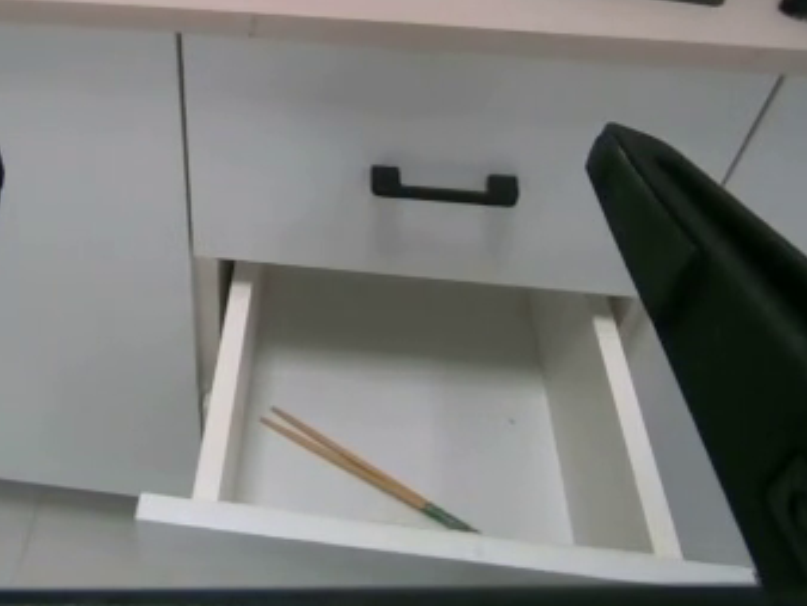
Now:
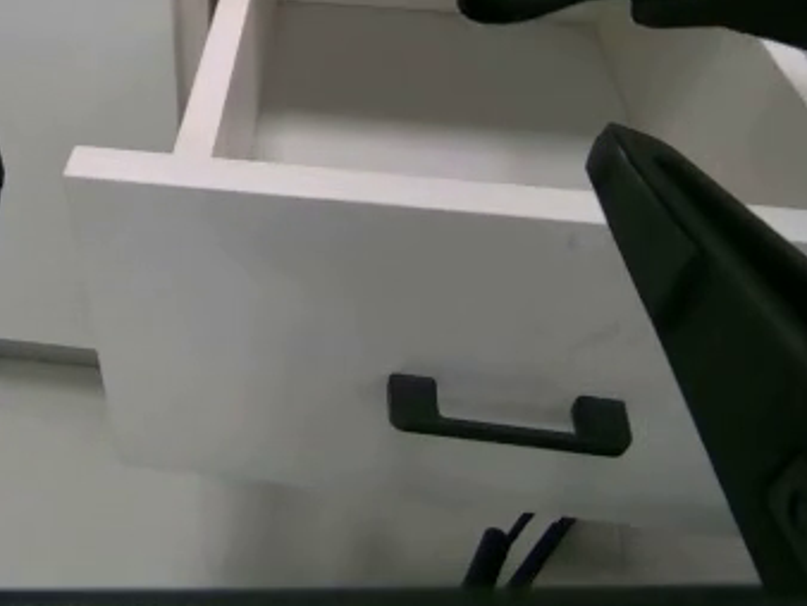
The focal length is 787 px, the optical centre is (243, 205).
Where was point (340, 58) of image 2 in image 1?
[318, 287]
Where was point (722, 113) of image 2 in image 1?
[584, 387]
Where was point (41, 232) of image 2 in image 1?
[89, 423]
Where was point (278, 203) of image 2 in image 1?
[264, 542]
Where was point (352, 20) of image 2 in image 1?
hidden
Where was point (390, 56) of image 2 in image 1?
[357, 285]
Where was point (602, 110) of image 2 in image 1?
[516, 339]
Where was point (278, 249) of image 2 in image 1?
[265, 560]
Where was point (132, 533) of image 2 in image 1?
out of view
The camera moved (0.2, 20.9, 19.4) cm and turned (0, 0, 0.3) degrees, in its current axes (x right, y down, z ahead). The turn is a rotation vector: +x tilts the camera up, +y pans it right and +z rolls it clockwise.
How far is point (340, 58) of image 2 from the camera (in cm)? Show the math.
In image 1: (318, 287)
Lens distortion: small
With the camera's turn undone = (318, 287) rotated by (0, 0, -0.3) degrees = (318, 287)
Shift in y = 287 - 58 = 229 px
Pixels from centre = 287 - 205 = 82 px
Depth = (focal length * move down - pixels from centre * move ahead) / shift = (787 * 20.9 - 82 * 19.4) / 229 = (16448.3 - 1590.8) / 229 = 14857.5 / 229 = 64.9 cm
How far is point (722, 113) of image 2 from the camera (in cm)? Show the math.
In image 1: (584, 387)
Lens distortion: small
With the camera's turn undone = (584, 387) rotated by (0, 0, -0.3) degrees = (585, 385)
Shift in y = 385 - 113 = 272 px
Pixels from centre = 385 - 205 = 180 px
Depth = (focal length * move down - pixels from centre * move ahead) / shift = (787 * 20.9 - 180 * 19.4) / 272 = (16448.3 - 3492) / 272 = 12956.3 / 272 = 47.6 cm
